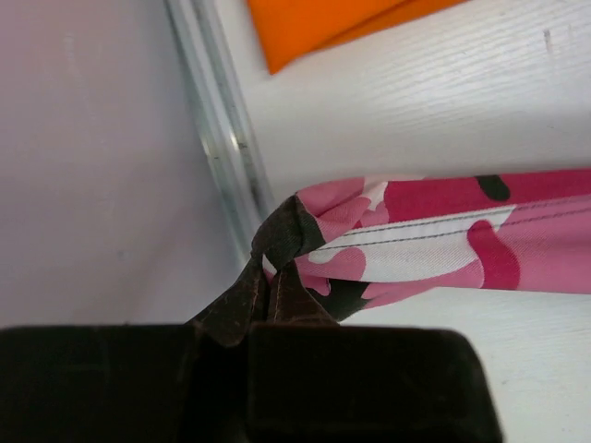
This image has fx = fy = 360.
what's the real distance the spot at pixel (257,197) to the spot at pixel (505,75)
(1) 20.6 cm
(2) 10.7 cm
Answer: (1)
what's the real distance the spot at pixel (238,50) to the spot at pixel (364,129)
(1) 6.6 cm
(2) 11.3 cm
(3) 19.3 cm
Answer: (2)
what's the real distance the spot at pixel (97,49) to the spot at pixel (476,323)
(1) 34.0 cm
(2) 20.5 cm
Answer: (1)
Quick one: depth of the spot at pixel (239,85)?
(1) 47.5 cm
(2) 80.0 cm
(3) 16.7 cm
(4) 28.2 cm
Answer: (4)
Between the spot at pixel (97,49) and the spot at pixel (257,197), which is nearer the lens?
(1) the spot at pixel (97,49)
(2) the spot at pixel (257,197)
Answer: (1)
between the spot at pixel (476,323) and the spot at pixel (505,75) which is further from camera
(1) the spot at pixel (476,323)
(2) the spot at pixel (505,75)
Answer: (1)
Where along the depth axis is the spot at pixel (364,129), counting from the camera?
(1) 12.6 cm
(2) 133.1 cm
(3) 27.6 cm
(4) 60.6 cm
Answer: (3)
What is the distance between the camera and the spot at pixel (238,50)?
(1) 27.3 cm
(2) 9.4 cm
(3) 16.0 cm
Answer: (1)
